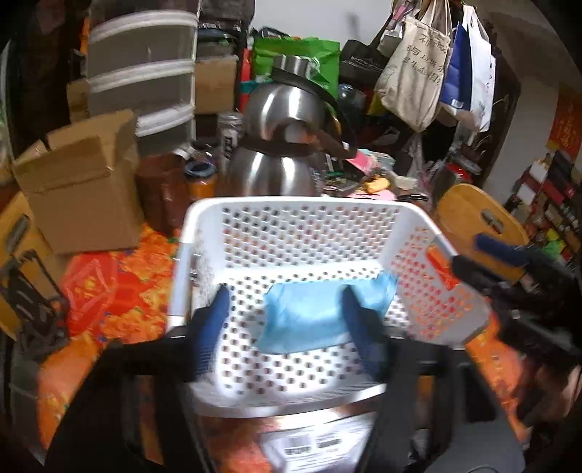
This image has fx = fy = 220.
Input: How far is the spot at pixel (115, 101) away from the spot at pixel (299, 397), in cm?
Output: 50.2
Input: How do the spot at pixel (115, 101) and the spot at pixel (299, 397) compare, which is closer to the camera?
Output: spot at pixel (299, 397)
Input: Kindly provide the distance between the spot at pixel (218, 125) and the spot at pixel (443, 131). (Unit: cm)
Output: 86.2
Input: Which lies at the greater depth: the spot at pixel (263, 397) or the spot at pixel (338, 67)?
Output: spot at pixel (338, 67)
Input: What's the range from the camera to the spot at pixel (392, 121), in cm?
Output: 80.3
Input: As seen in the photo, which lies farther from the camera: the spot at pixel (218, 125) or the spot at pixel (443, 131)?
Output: spot at pixel (443, 131)
